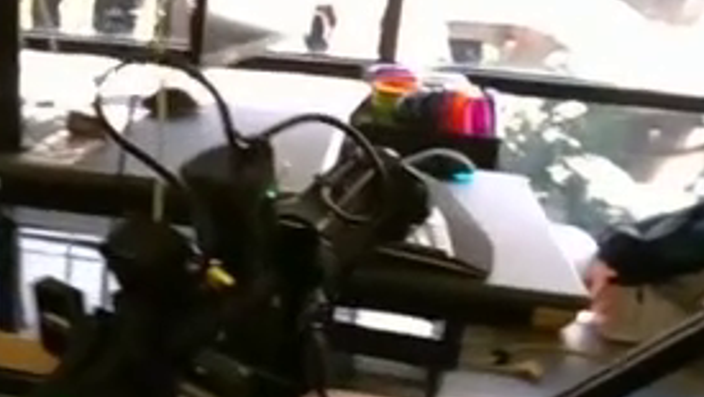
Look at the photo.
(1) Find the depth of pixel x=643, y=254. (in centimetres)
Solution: 351 centimetres from the camera.
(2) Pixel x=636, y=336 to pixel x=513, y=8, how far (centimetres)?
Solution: It's about 136 centimetres.
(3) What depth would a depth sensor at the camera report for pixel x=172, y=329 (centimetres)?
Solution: About 49 centimetres from the camera.
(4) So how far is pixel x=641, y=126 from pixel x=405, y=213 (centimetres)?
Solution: It comes to 303 centimetres.
